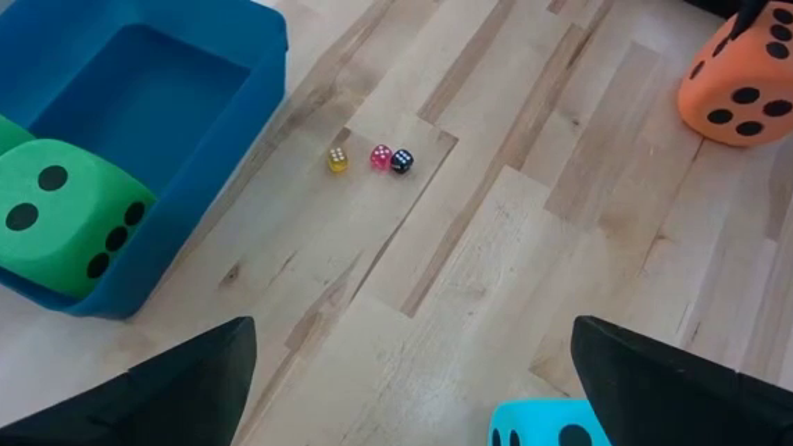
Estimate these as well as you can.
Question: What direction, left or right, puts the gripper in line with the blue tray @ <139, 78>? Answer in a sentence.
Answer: That's left.

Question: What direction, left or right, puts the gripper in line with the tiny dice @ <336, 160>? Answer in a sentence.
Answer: That's left.

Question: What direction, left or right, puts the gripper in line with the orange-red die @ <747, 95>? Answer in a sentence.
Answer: That's right.

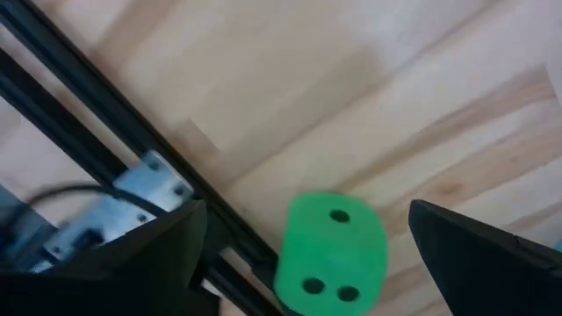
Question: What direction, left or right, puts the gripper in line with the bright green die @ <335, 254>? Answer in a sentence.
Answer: That's right.

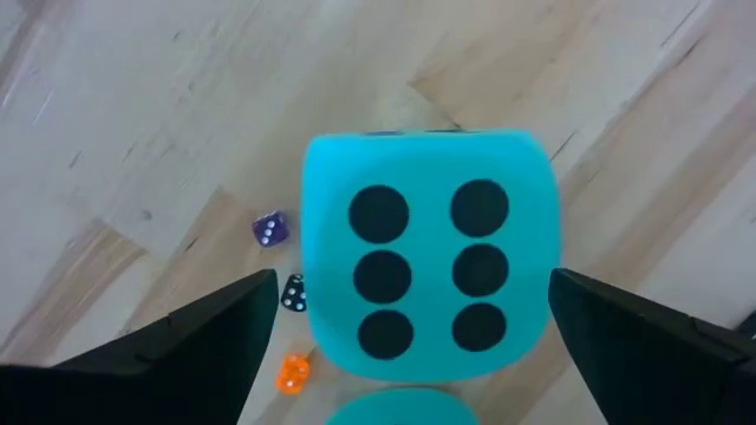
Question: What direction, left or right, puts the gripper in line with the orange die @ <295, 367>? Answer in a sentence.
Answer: That's left.

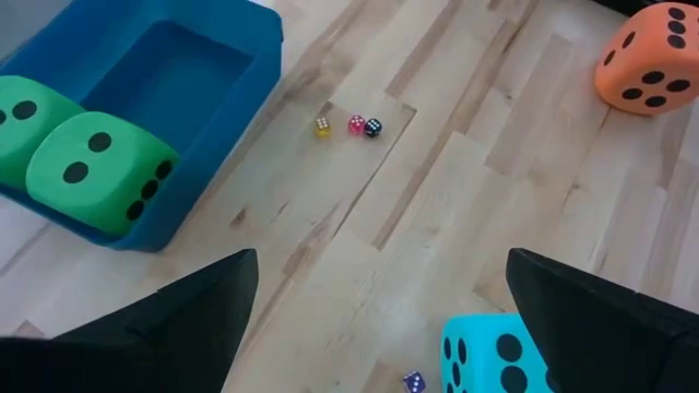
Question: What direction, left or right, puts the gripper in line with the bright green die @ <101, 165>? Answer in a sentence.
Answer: That's left.

